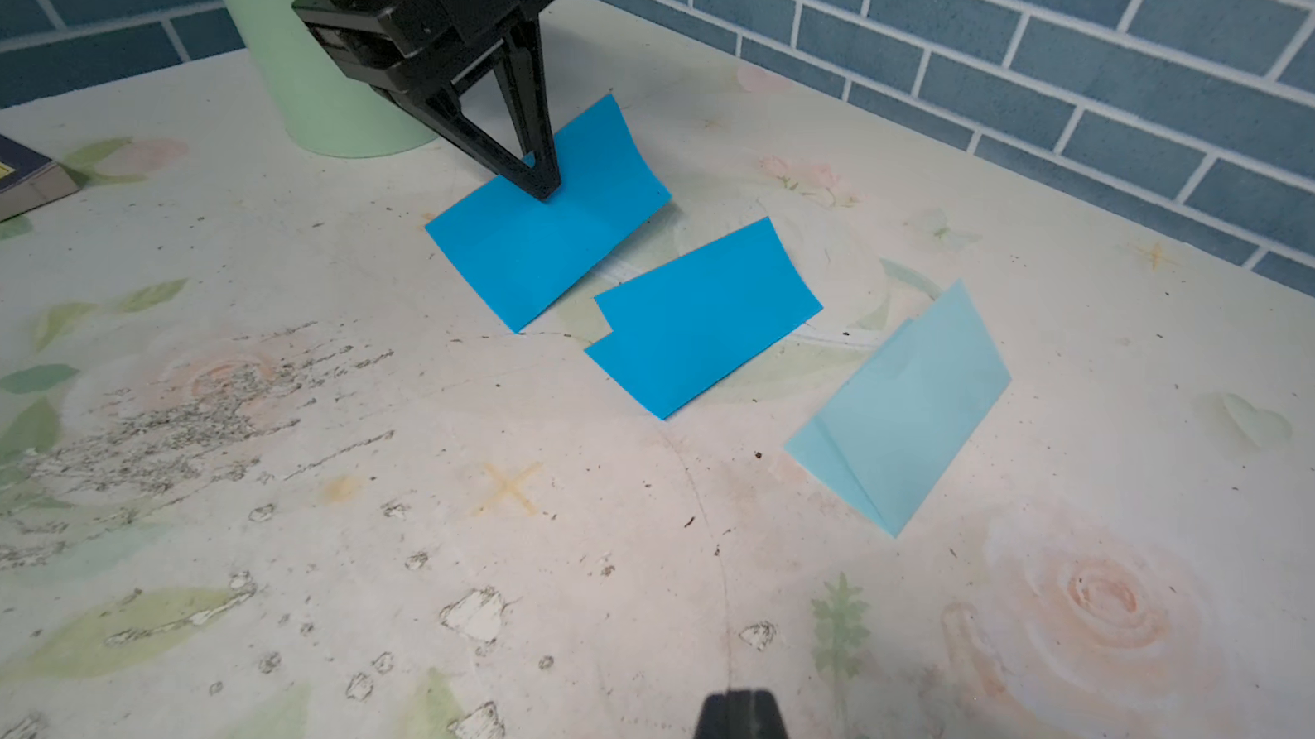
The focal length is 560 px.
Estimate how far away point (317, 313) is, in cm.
27.8
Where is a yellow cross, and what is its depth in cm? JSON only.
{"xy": [505, 483], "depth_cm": 23.1}
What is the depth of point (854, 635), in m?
0.208
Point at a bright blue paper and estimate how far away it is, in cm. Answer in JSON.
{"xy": [522, 248], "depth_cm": 29.1}
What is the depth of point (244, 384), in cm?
24.8
